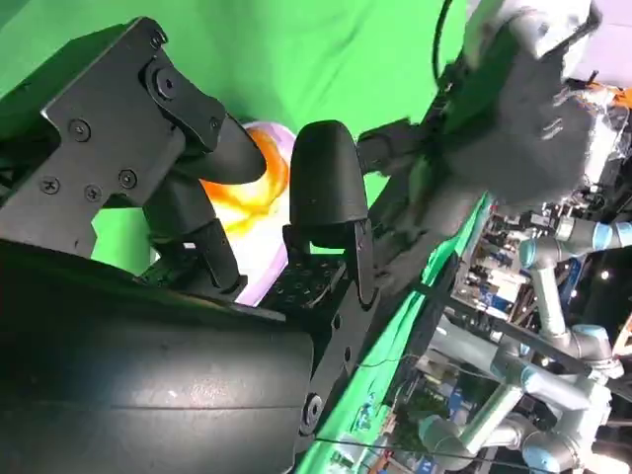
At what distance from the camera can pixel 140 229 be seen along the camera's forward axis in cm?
25.5

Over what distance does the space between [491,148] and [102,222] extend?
0.219 m

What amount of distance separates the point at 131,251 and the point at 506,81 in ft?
0.780

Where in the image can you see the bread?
(251, 193)

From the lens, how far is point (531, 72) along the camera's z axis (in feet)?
0.548

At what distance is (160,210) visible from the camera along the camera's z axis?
12.6cm

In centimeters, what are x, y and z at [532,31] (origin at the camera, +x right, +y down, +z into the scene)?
(10.2, -9.6, 17.9)

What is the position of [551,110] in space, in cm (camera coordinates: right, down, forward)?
(10.4, -5.5, 16.8)

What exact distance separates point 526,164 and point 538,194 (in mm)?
21

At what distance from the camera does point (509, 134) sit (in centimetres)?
16.7

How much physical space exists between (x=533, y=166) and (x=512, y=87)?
0.123 ft

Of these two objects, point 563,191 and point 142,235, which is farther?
point 142,235

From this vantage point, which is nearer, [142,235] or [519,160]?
[519,160]

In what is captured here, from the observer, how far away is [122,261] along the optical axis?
9.98 inches

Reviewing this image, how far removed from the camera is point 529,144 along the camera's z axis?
170mm

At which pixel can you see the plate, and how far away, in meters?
(260, 282), 0.338 meters

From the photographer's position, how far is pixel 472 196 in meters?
0.210

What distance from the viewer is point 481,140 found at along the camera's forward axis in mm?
175
